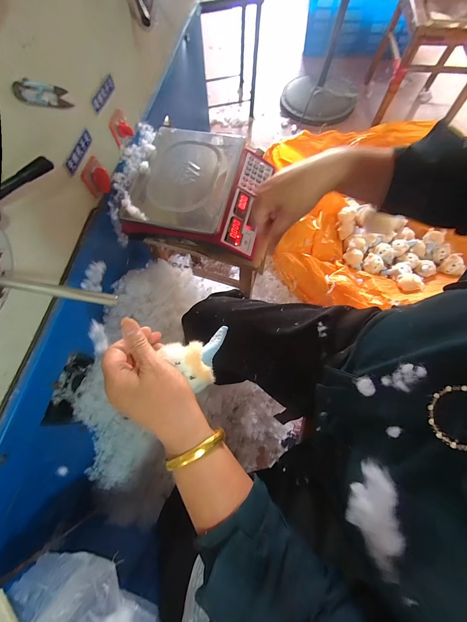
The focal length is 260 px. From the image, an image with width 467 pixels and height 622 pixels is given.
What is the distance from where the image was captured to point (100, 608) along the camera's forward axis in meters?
0.391

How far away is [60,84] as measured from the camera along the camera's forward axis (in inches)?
16.66

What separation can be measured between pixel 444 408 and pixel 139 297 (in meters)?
0.616

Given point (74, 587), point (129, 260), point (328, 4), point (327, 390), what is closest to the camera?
point (327, 390)

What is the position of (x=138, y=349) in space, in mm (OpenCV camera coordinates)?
(-93, 37, 253)

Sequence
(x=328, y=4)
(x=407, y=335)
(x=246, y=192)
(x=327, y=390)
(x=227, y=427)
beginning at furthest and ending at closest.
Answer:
(x=328, y=4), (x=227, y=427), (x=246, y=192), (x=327, y=390), (x=407, y=335)

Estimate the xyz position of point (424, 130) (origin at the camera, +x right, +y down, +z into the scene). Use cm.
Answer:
(97.0, -92.0, 133.8)

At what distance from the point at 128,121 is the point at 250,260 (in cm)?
44.8

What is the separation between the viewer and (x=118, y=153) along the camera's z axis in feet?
1.987

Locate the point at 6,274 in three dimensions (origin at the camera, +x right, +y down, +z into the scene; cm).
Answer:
(-33.1, -5.4, 37.6)

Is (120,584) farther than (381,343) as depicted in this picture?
Yes

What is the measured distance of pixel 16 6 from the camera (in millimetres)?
339

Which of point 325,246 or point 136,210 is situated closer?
point 136,210

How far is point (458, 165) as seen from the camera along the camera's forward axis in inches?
11.76

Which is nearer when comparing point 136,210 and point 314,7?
point 136,210

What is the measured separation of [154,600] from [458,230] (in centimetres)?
72.2

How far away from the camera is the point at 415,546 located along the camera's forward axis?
0.525 ft

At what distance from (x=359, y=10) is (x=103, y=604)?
97.92 inches

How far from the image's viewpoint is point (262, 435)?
853mm

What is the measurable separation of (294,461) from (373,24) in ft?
7.344

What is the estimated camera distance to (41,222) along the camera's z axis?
1.426 ft

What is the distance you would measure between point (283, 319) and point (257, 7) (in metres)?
1.320

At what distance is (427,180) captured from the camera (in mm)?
320
